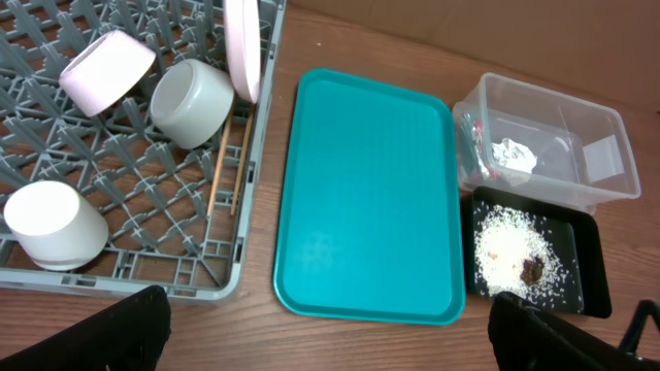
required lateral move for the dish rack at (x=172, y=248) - left
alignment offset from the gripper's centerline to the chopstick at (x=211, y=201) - left 16.4 cm, down 15.0 cm
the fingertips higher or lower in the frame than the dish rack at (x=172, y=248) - lower
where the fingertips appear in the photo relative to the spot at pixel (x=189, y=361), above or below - above
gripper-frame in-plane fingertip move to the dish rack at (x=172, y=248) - left 20.8 cm, down 19.5 cm
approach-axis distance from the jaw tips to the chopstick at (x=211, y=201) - 33.4 cm
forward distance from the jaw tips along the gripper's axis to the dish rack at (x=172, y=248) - 28.6 cm
